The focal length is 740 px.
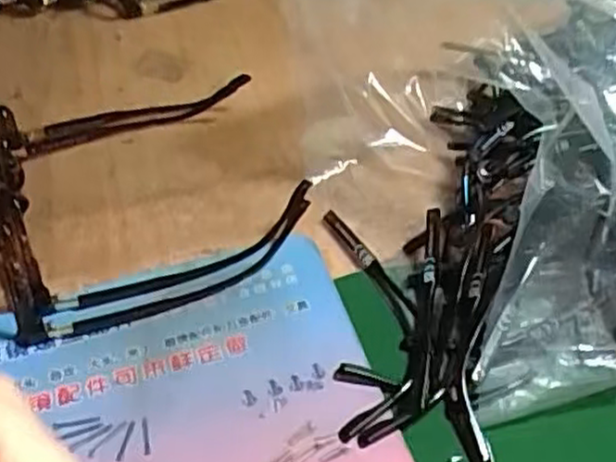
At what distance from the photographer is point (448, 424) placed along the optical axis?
32.7 centimetres

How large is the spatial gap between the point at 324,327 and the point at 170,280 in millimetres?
84

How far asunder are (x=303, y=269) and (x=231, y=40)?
211 millimetres

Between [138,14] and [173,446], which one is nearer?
[173,446]

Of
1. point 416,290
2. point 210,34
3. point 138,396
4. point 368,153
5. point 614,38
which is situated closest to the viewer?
point 614,38

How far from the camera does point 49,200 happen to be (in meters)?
0.425

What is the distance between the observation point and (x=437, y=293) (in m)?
0.370

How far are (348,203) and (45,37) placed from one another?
27.8 cm

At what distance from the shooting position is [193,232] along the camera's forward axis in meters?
0.408

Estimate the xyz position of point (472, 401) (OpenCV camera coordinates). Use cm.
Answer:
(7.4, 7.6, 33.4)

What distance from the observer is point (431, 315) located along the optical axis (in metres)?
0.363

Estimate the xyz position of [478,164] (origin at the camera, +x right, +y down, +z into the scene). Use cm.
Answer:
(9.4, -3.7, 40.9)

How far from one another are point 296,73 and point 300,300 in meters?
0.178

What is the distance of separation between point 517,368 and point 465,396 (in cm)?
2.8

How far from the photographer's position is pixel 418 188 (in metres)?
0.424

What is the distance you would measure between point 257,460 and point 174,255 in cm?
12.9

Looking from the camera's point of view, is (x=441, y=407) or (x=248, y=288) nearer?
(x=441, y=407)

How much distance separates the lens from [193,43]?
524 mm

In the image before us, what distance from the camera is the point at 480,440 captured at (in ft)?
1.059

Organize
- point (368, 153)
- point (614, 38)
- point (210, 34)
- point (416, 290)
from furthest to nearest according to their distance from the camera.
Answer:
point (210, 34), point (368, 153), point (416, 290), point (614, 38)

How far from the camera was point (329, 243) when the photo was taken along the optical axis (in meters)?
0.405

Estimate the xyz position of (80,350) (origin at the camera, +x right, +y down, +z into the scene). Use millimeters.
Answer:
(-110, 58, 357)

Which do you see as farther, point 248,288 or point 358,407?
point 248,288
